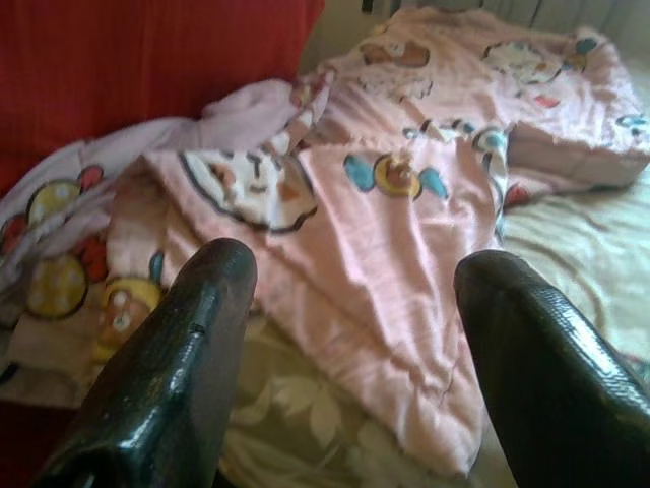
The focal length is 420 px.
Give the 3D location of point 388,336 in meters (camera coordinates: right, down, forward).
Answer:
(0.057, 0.082, 0.377)

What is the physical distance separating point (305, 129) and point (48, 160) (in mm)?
332

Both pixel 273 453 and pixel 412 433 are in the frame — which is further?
pixel 273 453

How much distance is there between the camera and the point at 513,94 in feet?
2.85

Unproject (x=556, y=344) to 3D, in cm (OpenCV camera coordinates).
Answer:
(3.6, 1.5, 6.3)

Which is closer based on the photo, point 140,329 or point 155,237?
point 140,329

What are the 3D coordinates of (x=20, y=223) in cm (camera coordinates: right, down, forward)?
(-29.9, -2.4, 39.8)

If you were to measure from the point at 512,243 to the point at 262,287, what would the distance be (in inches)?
13.29

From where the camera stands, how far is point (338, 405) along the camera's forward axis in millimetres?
374

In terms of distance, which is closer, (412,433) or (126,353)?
(126,353)

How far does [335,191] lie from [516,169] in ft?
1.06

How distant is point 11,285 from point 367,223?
1.172 feet

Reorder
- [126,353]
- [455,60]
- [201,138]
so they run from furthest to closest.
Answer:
[455,60] > [201,138] > [126,353]

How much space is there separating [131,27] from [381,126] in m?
0.39

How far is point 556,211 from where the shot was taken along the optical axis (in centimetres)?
59.8

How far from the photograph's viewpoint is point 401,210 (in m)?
0.48

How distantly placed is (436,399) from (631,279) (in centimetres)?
34.9

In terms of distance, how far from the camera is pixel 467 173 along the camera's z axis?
0.55 m

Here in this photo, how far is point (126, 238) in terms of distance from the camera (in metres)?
0.38

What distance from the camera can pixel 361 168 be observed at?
1.637ft

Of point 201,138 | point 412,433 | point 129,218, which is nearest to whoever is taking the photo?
point 412,433

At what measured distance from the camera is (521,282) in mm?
77

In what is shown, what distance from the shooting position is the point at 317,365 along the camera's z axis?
38.2cm
